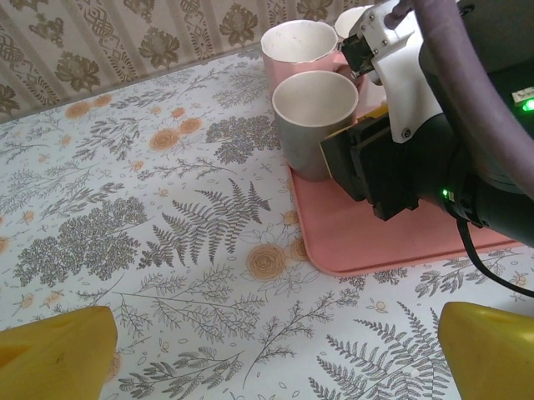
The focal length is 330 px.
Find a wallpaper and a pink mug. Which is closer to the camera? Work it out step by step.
Wallpaper: at (68, 50), depth ≈ 50.9 cm
Pink mug: at (297, 46), depth ≈ 36.9 cm
Comparison: 36.9 < 50.9
Closer to the camera: pink mug
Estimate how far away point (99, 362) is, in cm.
8.7
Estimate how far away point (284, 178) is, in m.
0.389
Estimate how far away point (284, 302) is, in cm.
30.7
